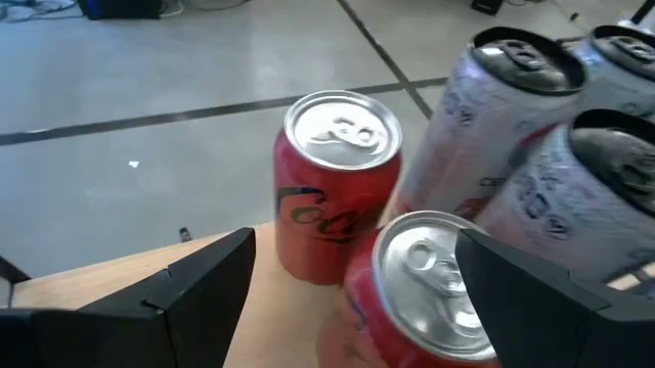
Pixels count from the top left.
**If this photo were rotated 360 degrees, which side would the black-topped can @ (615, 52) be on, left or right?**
right

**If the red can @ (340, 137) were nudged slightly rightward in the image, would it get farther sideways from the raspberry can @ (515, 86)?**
no

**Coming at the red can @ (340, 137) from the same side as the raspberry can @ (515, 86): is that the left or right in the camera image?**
right

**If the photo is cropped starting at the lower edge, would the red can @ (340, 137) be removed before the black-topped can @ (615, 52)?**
yes

